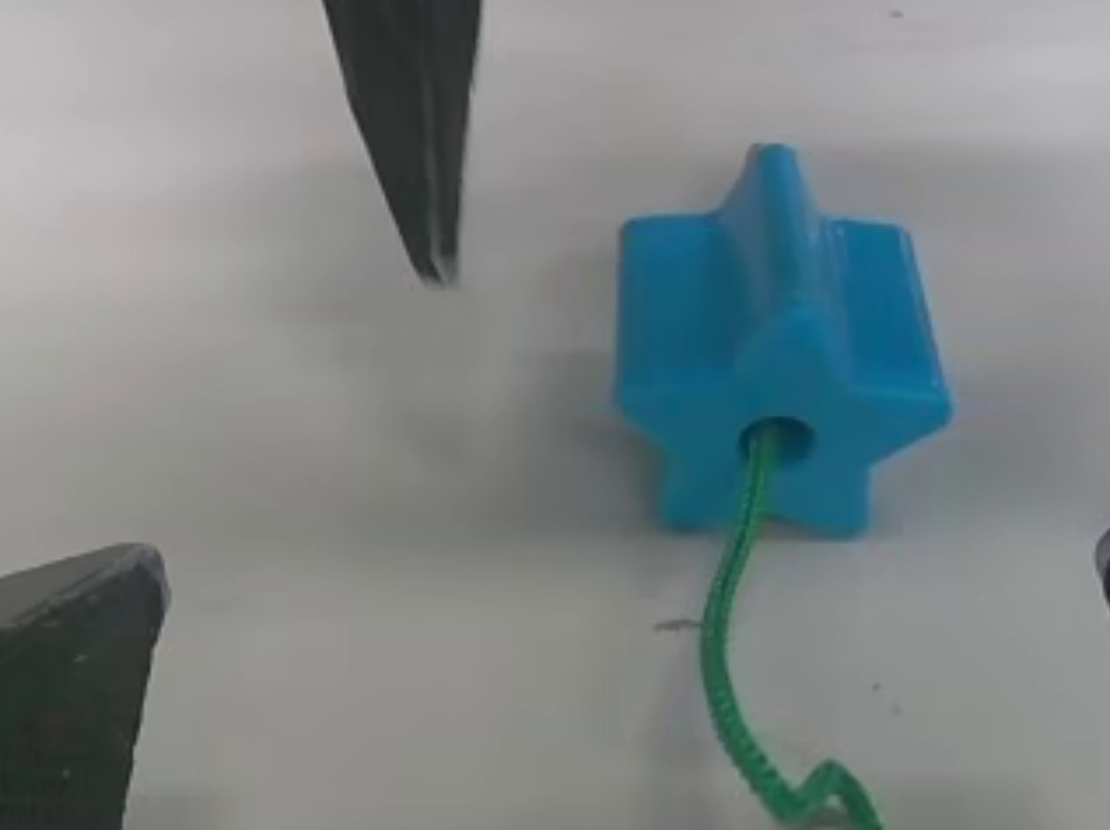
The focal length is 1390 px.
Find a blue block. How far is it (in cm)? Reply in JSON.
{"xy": [765, 309], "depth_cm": 13.2}
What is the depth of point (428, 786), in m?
0.13
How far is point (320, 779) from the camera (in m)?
0.13
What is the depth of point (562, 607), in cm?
14.2
